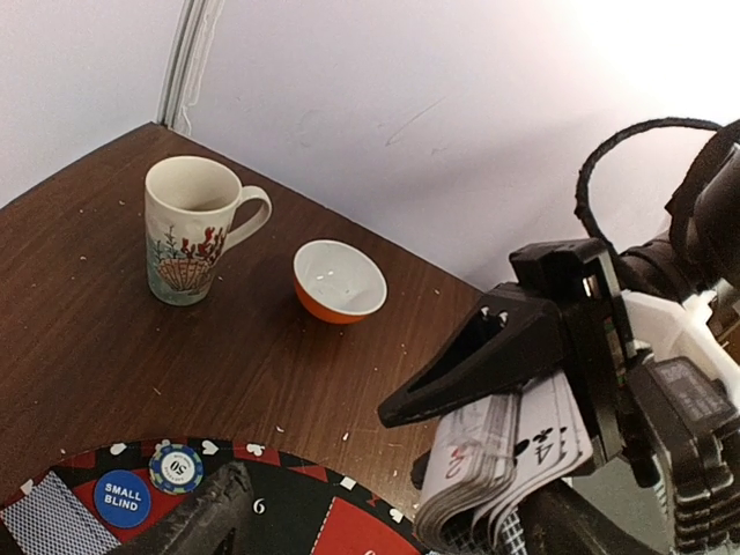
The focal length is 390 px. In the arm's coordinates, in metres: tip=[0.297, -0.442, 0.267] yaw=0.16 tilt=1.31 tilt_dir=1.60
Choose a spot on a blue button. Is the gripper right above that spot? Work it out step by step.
Blue button: at (121, 494)
Spot straight below the gripper: below the picture
Offset right in the picture ≈ -0.116 m
Offset up in the picture ≈ 0.030 m
Picture right, in the arm's axes = (cos(yaw), sin(yaw)) = (cos(0.16), sin(0.16)) = (0.987, 0.159)
Picture up, in the arm's axes = (-sin(yaw), cos(yaw)) = (-0.159, 0.987)
Move = offset right * picture right + offset up * picture up = -0.116 * (0.987, 0.159) + 0.030 * (-0.159, 0.987) = (-0.119, 0.011) m
New position = tip + move = (0.297, -0.442) + (-0.119, 0.011) = (0.178, -0.431) m
Length of the move = sqrt((-0.119)^2 + 0.011^2) = 0.120 m
Lined up (within 0.02 m)? 0.120 >= 0.02, so no
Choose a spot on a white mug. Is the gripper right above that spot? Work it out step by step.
White mug: at (197, 195)
Spot straight below the gripper: below the picture
Offset right in the picture ≈ -0.148 m
Offset up in the picture ≈ 0.297 m
Picture right, in the arm's axes = (cos(yaw), sin(yaw)) = (cos(0.16), sin(0.16)) = (0.987, 0.159)
Picture up, in the arm's axes = (-sin(yaw), cos(yaw)) = (-0.159, 0.987)
Move = offset right * picture right + offset up * picture up = -0.148 * (0.987, 0.159) + 0.297 * (-0.159, 0.987) = (-0.193, 0.270) m
New position = tip + move = (0.297, -0.442) + (-0.193, 0.270) = (0.104, -0.172) m
Length of the move = sqrt((-0.193)^2 + 0.270^2) = 0.332 m
Lined up (within 0.02 m)? 0.332 >= 0.02, so no
